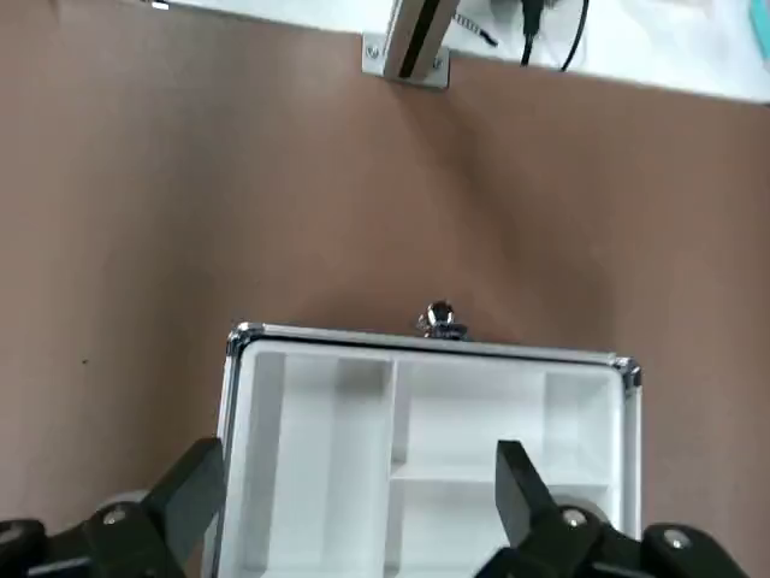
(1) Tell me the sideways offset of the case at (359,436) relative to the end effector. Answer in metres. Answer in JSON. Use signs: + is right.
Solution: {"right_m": -0.012}
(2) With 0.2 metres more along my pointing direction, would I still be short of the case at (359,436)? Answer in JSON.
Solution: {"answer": false}
